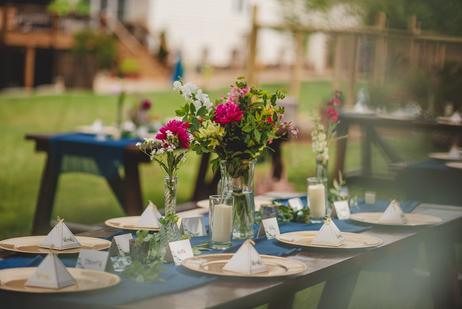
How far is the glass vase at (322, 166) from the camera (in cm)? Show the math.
Endpoints: (322, 156), (320, 177)
Real size ≈ 9.0 cm
Size in the image = √((322 - 320)² + (177 - 156)²) = 21 px
Focal length ≈ 1120 px
Distance from the camera = focal length · real size / size in the image = 1120 · 9.0 / 21 = 480.0 cm
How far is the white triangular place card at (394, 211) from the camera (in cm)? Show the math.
Endpoints: (377, 221), (407, 221)
Real size ≈ 11.4 cm
Size in the image = 407 - 377 = 30 px
Distance from the camera = focal length · real size / size in the image = 1120 · 11.4 / 30 = 425.6 cm
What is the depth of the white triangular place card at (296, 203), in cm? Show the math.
Endpoints: (288, 204), (303, 204)
Real size ≈ 6.6 cm
Size in the image = 303 - 288 = 15 px
Distance from the camera = focal length · real size / size in the image = 1120 · 6.6 / 15 = 492.8 cm
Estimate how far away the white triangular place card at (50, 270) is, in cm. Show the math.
Endpoints: (25, 285), (58, 257)
Real size ≈ 10.0 cm
Size in the image = √((58 - 25)² + (285 - 257)²) = 43 px
Distance from the camera = focal length · real size / size in the image = 1120 · 10.0 / 43 = 260.5 cm
